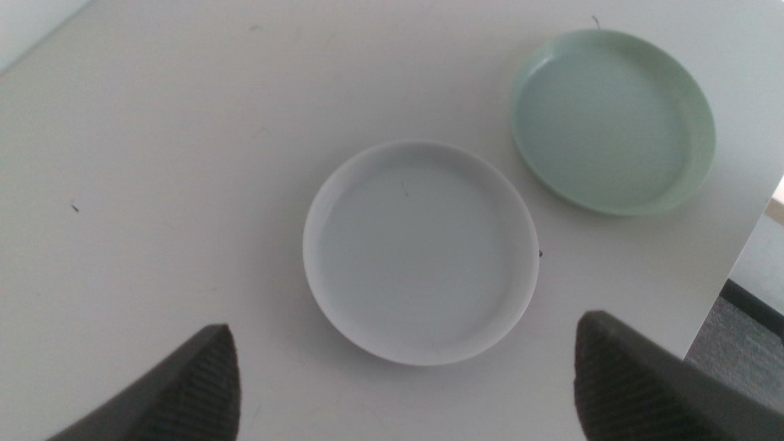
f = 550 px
Question: Before the grasp: does the mint green bowl fit within a 40cm grip aperture? Reply YES or NO.
Answer: YES.

Question: What's the camera's distance to the mint green bowl, in centimetres? Roughly is fine. Digits only.
Answer: 52

